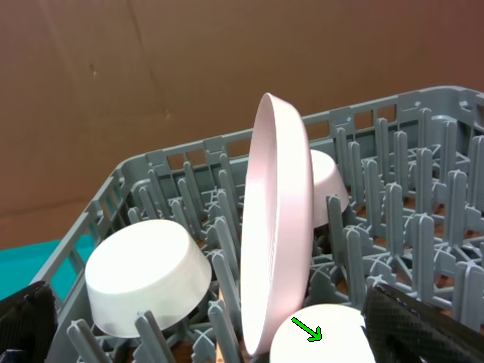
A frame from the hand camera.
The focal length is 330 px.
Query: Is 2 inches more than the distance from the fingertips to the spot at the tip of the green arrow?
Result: No
